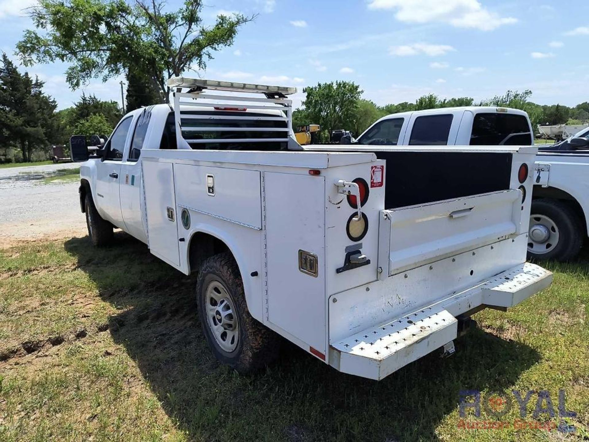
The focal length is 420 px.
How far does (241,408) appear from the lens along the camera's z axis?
2752 mm

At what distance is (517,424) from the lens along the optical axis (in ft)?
8.54

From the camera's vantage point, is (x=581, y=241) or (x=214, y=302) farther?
(x=581, y=241)

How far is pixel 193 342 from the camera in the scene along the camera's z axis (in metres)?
3.67

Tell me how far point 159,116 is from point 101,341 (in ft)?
7.73

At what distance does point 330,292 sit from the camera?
214cm

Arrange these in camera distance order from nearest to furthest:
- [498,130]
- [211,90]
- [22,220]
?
1. [211,90]
2. [498,130]
3. [22,220]

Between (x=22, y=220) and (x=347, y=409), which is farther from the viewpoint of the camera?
(x=22, y=220)

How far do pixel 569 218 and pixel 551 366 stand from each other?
2.80m

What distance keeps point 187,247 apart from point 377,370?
79.1 inches

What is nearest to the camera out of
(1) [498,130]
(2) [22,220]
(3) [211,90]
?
(3) [211,90]

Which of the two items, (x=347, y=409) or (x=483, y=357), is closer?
(x=347, y=409)

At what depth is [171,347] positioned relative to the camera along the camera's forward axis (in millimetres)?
3621

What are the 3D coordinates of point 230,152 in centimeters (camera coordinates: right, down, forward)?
(-41, -44, 271)

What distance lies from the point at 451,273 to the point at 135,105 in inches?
2025

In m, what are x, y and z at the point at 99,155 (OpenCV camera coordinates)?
(-2.64, -0.89, 5.71)

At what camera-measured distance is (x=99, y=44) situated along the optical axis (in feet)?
70.4

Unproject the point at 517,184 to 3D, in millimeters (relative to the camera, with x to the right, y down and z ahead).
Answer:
(1741, -288, 3299)

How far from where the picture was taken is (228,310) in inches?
123

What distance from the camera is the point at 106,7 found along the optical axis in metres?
21.1

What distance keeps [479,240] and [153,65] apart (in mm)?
23143

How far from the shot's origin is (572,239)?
5.25 m

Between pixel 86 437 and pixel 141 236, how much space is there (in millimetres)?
2551
